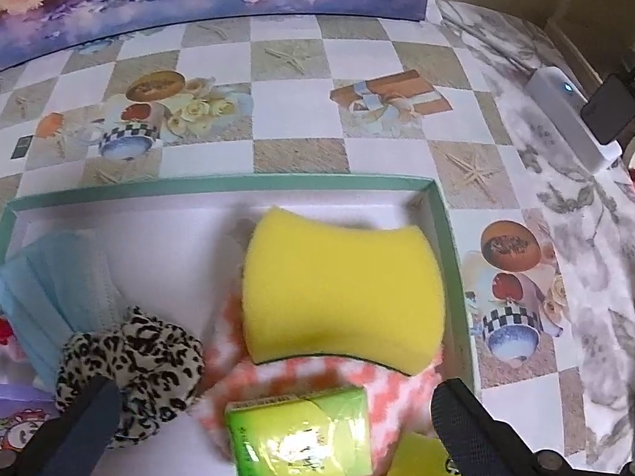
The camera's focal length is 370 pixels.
dist the green tissue pack at [291, 443] to the yellow sponge at [321, 290]? Answer in a sentence.
My estimate is 70mm.
Edge to edge, how wide is the yellow sponge at [321, 290]? Tell me briefly.
About 62mm.
